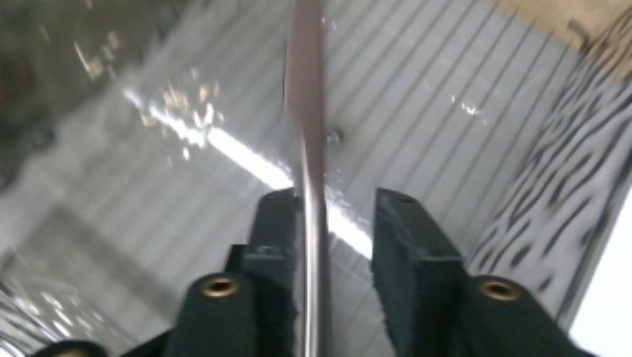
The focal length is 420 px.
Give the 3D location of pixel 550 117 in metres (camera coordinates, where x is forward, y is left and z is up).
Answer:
(0.197, -0.108, 0.028)

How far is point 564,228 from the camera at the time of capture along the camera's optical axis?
11.8 cm

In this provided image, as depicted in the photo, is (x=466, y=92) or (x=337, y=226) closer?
(x=337, y=226)

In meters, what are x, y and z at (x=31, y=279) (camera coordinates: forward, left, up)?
(0.150, 0.108, -0.038)

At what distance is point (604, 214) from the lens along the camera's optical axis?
104mm

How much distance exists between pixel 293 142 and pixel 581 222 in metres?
0.108

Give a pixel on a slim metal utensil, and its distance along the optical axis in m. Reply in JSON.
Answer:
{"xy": [306, 134], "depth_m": 0.181}

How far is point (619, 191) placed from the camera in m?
0.105

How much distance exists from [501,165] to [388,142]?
0.050 metres

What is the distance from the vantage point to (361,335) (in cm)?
15.5

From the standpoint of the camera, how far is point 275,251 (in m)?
0.075

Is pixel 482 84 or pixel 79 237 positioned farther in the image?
pixel 482 84

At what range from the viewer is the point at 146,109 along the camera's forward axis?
177 millimetres

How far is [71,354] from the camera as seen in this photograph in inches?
2.23

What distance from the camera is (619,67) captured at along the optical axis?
6.17 inches

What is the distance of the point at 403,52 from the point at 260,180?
0.094 metres

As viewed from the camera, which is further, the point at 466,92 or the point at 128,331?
the point at 466,92

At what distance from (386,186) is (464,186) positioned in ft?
0.112
